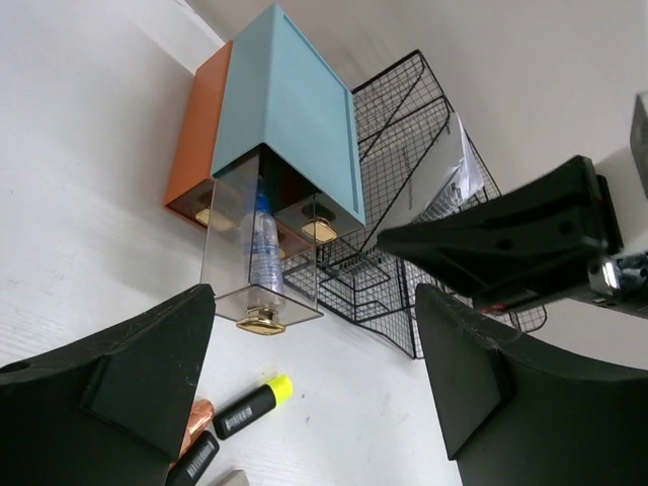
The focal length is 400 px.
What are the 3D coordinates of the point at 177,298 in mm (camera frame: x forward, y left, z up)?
(124, 47, -16)

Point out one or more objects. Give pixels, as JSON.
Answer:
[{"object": "clear drawer", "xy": [253, 263]}]

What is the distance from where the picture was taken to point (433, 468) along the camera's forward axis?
0.690 metres

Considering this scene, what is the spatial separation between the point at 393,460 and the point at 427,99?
0.589m

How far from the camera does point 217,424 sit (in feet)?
1.191

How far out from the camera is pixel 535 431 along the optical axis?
64 millimetres

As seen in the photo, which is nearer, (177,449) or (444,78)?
(177,449)

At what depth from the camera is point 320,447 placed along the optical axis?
0.474 meters

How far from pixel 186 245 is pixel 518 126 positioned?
26.52 inches

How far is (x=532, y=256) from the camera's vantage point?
0.221 metres

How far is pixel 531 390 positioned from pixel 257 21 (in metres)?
0.500

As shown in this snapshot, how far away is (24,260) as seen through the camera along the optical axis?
28.7 cm

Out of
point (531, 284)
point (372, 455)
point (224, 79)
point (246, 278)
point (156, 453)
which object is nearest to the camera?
point (156, 453)

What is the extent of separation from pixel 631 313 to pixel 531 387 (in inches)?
10.39

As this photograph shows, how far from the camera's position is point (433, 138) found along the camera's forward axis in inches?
23.27

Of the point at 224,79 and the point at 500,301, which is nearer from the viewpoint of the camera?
the point at 500,301

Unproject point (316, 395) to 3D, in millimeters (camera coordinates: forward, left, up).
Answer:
(502, 13, -186)

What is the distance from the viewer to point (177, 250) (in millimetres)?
404
